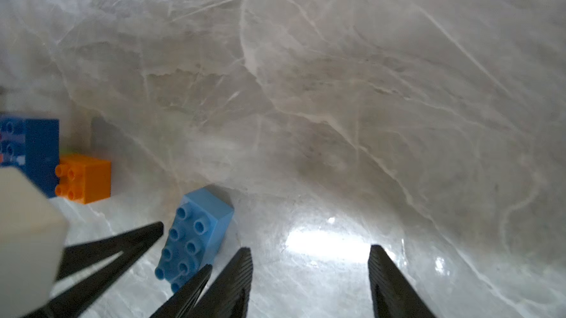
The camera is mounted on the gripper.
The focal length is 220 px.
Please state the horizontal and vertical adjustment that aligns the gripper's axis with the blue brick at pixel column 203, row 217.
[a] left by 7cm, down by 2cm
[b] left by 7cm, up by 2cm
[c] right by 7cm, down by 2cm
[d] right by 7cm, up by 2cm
[a]
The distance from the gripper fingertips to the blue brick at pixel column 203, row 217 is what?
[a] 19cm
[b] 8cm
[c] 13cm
[b]
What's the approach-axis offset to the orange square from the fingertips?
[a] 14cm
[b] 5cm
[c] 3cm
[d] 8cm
[d]
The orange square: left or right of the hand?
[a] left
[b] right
[a]
